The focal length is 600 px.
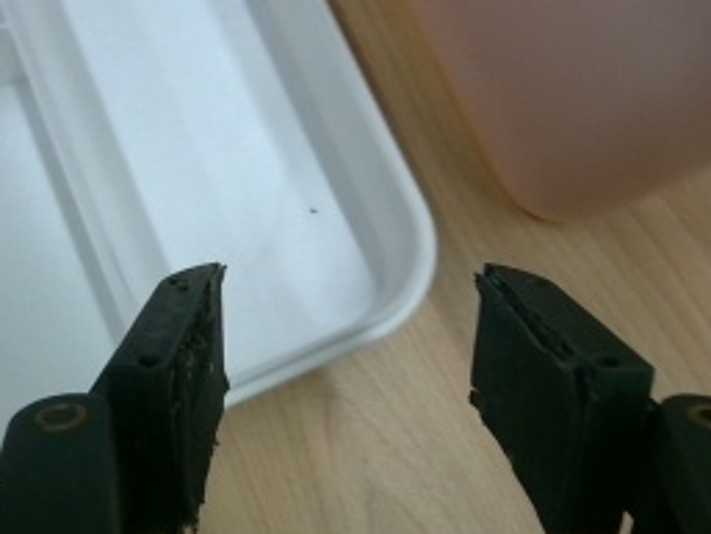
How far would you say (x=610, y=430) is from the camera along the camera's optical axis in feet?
0.240

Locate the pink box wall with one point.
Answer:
(654, 65)

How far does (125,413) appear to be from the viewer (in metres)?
0.069

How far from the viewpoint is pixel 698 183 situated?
21.1 cm

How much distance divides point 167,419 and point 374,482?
10.8cm

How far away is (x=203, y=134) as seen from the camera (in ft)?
0.579

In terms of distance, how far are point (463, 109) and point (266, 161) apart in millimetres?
65

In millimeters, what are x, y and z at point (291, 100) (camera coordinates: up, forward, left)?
(51, 185, 20)

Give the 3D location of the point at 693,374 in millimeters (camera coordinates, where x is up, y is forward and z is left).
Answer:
(-33, 195, -104)

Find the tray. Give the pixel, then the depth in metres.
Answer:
[200,148], 0.175 metres

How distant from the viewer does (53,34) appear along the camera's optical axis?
0.567 ft

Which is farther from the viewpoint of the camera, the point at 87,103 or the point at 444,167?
the point at 444,167

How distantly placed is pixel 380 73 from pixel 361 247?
0.191 ft

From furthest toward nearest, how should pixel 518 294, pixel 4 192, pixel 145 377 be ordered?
pixel 4 192 > pixel 518 294 > pixel 145 377

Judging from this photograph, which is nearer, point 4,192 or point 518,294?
point 518,294

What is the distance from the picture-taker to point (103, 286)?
0.161 m

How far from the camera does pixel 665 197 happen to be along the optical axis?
207 millimetres

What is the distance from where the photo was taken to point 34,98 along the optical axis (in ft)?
0.550

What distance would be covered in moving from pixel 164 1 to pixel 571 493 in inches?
6.94
